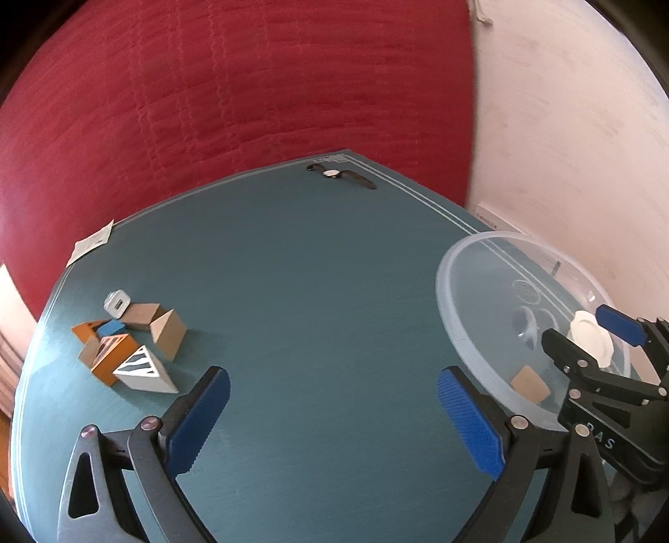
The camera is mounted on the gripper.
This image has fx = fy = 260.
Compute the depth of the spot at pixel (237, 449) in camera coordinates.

14.1cm

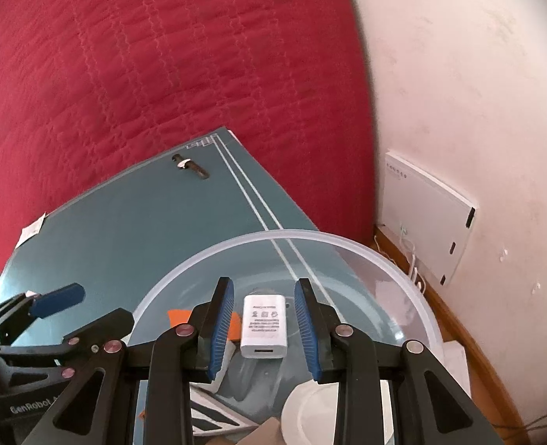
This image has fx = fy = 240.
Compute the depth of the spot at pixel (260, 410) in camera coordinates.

12.7cm

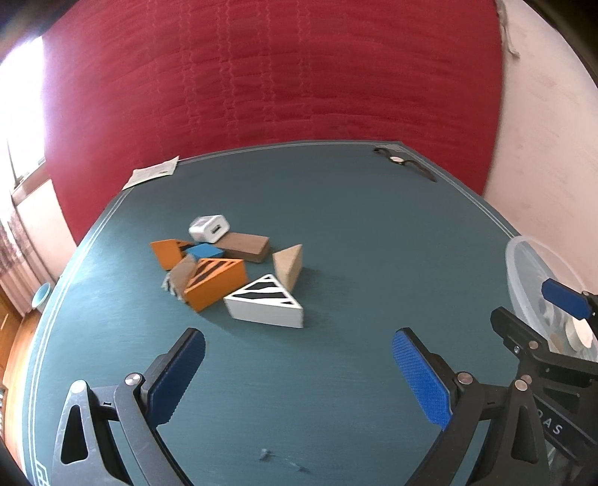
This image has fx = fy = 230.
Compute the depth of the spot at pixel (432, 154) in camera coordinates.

62.4cm

